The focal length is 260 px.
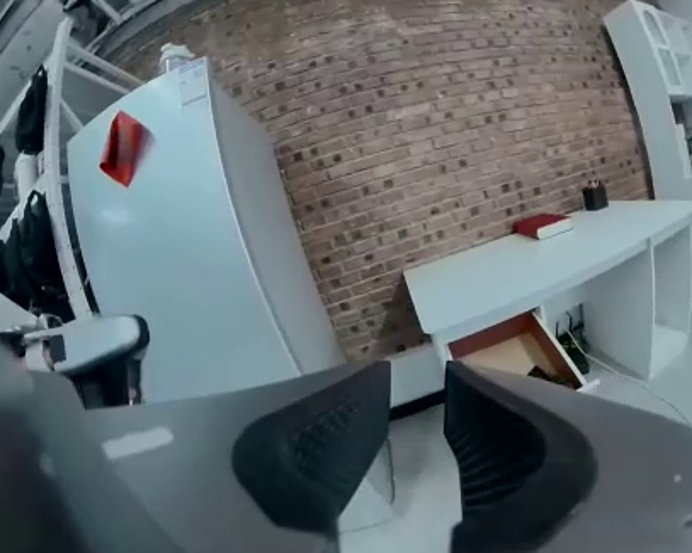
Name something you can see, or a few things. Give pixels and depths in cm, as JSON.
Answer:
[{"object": "open drawer", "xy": [519, 344], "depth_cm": 68.8}]

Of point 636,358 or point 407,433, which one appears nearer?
point 636,358

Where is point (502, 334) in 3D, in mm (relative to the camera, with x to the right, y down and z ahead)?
(479, 200, 710)

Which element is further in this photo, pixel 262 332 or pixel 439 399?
pixel 439 399

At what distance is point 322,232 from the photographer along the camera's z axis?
118.0 centimetres

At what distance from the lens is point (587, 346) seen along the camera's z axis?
100.5cm

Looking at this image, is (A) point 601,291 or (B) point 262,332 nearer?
(B) point 262,332

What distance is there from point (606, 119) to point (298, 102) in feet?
5.800

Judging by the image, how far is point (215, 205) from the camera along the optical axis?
0.562 meters

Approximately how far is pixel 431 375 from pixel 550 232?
35.66 inches

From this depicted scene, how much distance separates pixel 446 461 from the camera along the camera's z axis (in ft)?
3.087

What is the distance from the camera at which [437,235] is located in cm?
112.4

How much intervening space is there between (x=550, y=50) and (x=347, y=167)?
136.2 cm

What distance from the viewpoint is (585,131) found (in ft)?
2.874

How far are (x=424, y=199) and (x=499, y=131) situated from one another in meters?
0.525

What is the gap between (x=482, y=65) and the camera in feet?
2.923

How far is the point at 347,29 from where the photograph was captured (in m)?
0.938

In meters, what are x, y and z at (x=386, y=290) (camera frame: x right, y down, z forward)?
(0.188, 0.066, 1.209)
